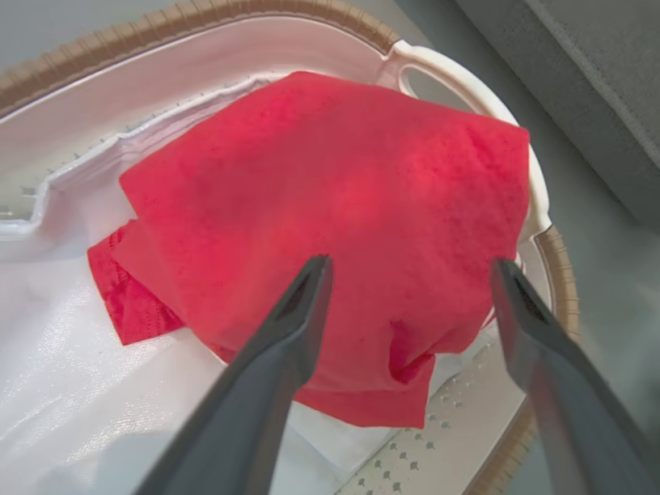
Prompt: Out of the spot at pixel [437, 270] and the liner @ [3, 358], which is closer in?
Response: the spot at pixel [437, 270]

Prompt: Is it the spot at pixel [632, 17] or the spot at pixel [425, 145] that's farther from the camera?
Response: the spot at pixel [632, 17]

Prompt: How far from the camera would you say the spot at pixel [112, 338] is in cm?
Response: 24.4 cm

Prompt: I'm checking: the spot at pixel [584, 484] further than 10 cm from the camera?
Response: nope

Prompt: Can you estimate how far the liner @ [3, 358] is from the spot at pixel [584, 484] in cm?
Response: 27.3 cm

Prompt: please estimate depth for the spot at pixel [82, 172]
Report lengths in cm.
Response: 22.1 cm

